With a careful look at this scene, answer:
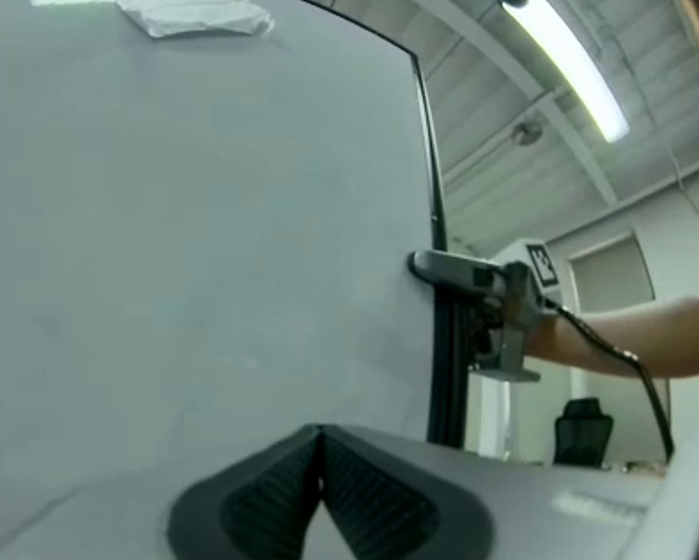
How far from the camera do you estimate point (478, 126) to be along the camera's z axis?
5.395ft

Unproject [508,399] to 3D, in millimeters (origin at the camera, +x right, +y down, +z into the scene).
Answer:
(1605, 1147, 2369)

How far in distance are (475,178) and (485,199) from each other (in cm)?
29.4

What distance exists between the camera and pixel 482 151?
178.7 cm

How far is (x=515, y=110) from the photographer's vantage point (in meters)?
1.470

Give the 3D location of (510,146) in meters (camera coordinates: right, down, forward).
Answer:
(1.192, -0.970, 1.753)

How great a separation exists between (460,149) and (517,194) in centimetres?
75.3

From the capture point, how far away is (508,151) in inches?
70.91

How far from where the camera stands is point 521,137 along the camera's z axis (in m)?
1.311

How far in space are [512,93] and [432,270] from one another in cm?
185.5

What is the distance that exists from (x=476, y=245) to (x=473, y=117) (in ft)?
5.309

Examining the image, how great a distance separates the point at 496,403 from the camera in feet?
7.864

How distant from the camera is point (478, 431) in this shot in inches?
94.14

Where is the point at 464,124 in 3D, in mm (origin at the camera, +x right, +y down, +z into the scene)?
(800, -1045, 1659)

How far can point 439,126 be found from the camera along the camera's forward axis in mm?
1700

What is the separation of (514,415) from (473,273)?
2.849 m

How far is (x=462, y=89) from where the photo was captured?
4.695ft
